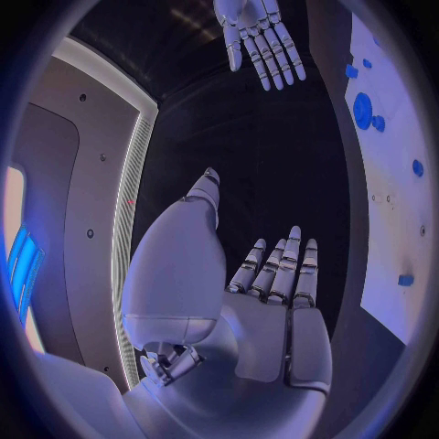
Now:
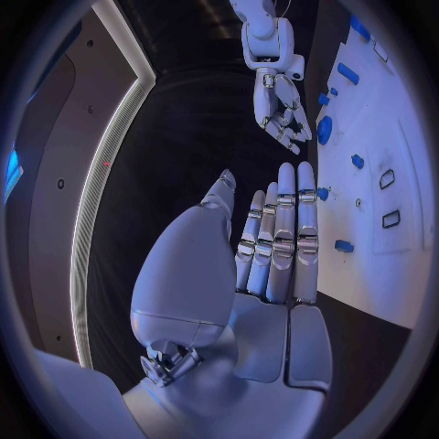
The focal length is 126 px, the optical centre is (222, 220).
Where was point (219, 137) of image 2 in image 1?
[235, 145]
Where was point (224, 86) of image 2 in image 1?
[227, 88]
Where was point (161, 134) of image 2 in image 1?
[176, 160]
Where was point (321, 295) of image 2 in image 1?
[376, 329]
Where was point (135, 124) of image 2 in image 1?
[149, 157]
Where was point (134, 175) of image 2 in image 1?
[158, 207]
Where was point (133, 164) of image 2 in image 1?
[155, 196]
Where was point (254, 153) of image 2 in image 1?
[278, 151]
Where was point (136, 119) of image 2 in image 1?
[149, 151]
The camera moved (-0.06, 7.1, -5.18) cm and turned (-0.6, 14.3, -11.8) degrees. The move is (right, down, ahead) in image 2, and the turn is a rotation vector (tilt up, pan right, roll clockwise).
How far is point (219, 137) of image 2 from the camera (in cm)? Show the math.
Same point in image 1: (235, 145)
Lens distortion: too large to triangulate
Depth by eye ≈ 69.1 cm
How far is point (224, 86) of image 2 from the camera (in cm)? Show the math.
Same point in image 1: (227, 88)
Lens distortion: small
Corrected for the turn = (227, 88) rotated by (0.6, -14.3, 11.8) degrees = (223, 87)
Parallax in x = 223 − 224 = -1 px, too small to triangulate
Depth by eye ≈ 72.3 cm
